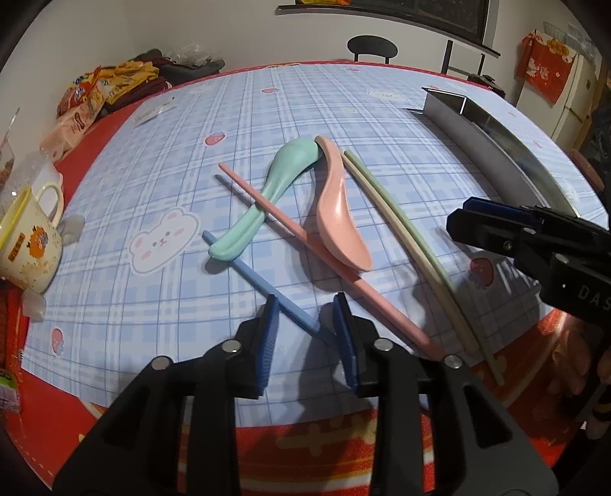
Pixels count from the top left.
Prompt: Not the pixel distance, the real one: how far is the pink chopstick at (298, 233) from the mint spoon at (270, 195)? Reply in plain English.
Response: Looks like 4.3 centimetres.

Prompt: How far does the pink chopstick at (298, 233) lie from the point of view of this shot? Reply in plain English.
Response: Roughly 14.7 centimetres.

Prompt: How far do you reckon the pink spoon at (340, 221) is from point (311, 377)? Reply in plain English.
Response: Close to 9.1 centimetres.

Prompt: What's the distance between the blue chopstick at (260, 279) and point (375, 99)? Reply in plain English.
Response: Roughly 31.9 centimetres in a straight line.

Prompt: Farther one, the blue chopstick at (260, 279) or the mint spoon at (270, 195)? Reply in plain English.
Response: The more distant is the mint spoon.

Prompt: Which has the lower depth value, point (406, 142) or the pink spoon at (340, 221)? Reply in plain English.
Response: The pink spoon at (340, 221), by the look of it.

Prompt: What is the distance between the camera and point (349, 392)? Reply in plain English.
Response: That's 10.3 centimetres.

